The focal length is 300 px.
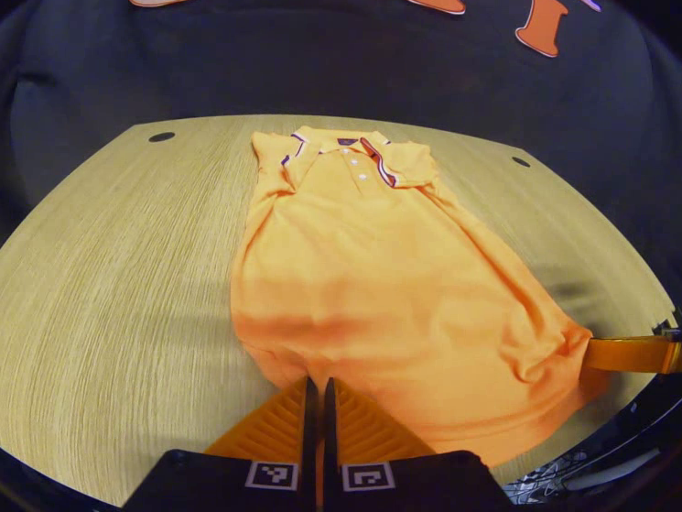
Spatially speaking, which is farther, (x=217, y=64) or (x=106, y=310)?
(x=217, y=64)

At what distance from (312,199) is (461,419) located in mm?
292

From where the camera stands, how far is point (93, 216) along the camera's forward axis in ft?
0.879

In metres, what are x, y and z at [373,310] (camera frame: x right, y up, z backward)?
(0.027, -0.049, -0.228)

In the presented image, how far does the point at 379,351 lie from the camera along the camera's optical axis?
201 mm

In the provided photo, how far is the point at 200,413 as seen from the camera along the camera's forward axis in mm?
147

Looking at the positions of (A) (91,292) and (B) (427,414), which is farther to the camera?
(A) (91,292)

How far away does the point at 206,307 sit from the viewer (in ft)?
0.691

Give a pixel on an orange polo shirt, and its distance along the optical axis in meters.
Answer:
(373, 274), 0.259 meters

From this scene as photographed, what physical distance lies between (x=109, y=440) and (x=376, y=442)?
17.9cm

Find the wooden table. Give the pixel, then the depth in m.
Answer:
[99, 292], 0.195 m

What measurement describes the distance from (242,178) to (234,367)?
0.285 m

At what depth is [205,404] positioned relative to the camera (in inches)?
6.02

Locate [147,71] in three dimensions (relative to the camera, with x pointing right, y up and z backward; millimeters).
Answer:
(-436, 498, -438)

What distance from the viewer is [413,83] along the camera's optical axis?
22.80 inches

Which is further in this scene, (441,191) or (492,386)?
(441,191)

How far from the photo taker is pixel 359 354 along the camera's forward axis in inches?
7.78

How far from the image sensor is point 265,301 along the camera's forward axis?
22.2cm

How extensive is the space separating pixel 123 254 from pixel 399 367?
279 millimetres
